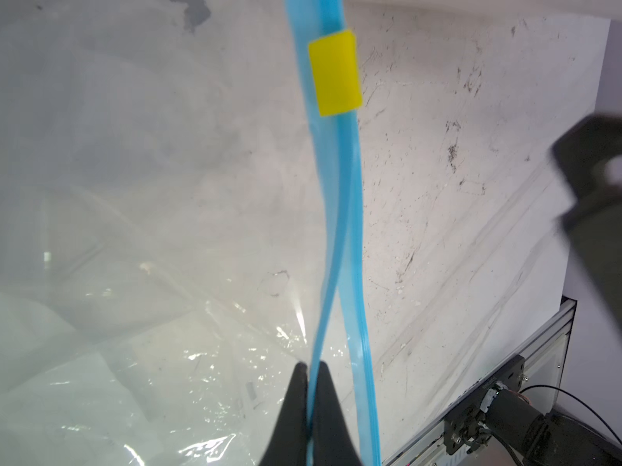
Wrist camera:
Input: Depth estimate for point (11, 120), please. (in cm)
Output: Its depth is about 11.7 cm.
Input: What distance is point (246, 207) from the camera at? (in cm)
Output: Roughly 17.6 cm from the viewpoint.
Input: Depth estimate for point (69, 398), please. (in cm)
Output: That's 15.0 cm.
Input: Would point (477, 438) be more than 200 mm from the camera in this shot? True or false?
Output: True
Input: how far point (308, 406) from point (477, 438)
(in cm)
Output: They're about 49.8 cm apart.
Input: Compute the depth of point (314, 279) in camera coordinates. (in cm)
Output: Looks like 21.5 cm.
